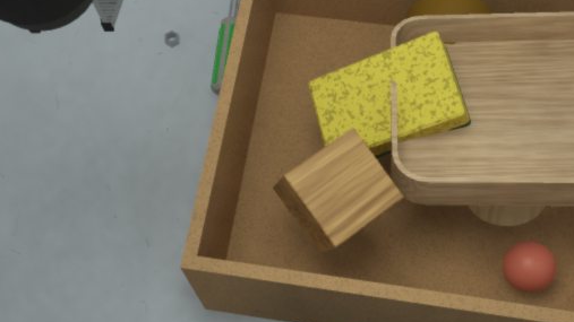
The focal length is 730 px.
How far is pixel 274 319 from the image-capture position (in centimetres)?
57.7

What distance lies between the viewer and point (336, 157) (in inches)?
19.03

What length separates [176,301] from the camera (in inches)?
23.21

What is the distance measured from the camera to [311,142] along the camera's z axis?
64.1cm

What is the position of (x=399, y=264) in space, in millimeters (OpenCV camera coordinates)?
(91, 85, 593)

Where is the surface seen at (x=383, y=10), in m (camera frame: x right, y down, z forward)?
(0.088, -0.138, 0.671)

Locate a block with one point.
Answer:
(337, 191)

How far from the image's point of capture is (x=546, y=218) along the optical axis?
605 mm

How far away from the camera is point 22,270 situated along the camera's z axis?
604 mm

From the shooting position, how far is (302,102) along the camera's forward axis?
2.159 ft

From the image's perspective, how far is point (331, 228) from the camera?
47.4 cm

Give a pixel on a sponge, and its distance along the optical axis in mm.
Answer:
(371, 95), 542 mm
